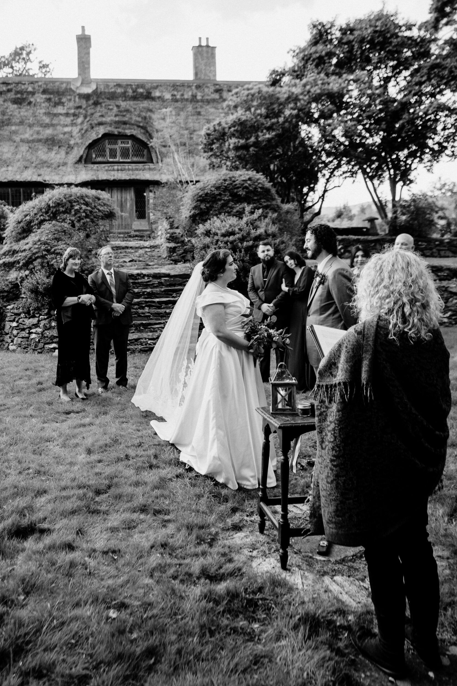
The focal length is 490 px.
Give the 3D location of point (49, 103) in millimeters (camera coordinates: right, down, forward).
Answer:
(-8390, -11221, 23089)

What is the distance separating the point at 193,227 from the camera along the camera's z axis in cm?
1486

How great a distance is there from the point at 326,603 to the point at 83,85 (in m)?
26.0

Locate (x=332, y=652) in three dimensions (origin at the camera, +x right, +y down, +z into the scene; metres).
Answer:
(0.49, 1.47, 2.34)

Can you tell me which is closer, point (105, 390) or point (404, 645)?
point (404, 645)

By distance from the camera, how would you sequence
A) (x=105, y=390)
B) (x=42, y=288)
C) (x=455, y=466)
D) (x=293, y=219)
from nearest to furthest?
(x=455, y=466) → (x=105, y=390) → (x=42, y=288) → (x=293, y=219)

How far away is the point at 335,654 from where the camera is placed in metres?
2.33

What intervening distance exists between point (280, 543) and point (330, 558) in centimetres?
40

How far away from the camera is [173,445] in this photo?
5337 millimetres

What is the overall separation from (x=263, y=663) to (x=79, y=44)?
29.6 meters

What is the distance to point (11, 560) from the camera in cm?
301

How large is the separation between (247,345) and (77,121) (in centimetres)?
2243

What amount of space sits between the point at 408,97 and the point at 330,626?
19590mm

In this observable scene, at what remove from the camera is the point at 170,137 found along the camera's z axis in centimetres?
2257

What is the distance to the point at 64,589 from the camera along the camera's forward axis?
2722 mm

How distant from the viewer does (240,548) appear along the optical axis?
3.36 meters

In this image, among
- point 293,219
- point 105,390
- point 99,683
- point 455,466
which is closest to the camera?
point 99,683

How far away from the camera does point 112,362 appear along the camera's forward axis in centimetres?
993

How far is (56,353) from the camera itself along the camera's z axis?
36.0 ft

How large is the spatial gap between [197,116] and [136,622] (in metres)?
23.8

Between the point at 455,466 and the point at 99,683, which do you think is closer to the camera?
the point at 99,683

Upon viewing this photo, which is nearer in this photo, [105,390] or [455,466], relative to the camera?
[455,466]

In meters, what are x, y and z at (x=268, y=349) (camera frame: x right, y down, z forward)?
(0.57, 0.10, 7.09)
